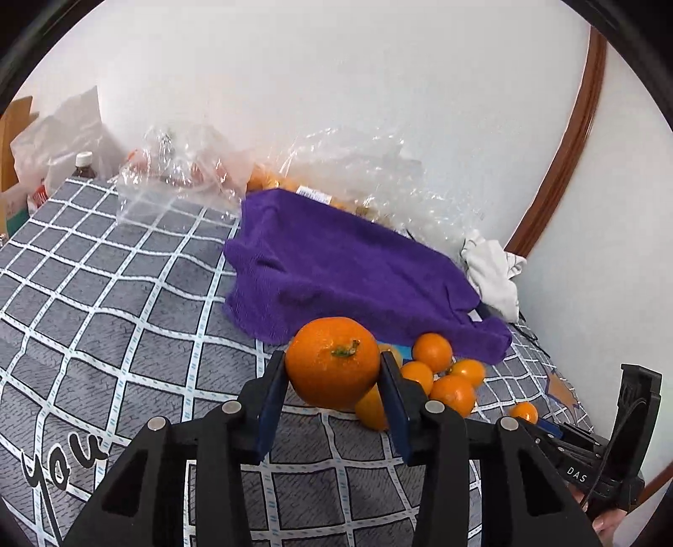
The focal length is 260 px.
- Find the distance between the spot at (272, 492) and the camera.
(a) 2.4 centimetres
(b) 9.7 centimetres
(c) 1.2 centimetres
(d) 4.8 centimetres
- (b)
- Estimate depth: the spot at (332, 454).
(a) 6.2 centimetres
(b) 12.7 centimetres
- (b)
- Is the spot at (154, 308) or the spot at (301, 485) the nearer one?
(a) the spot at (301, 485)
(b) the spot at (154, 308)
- (a)
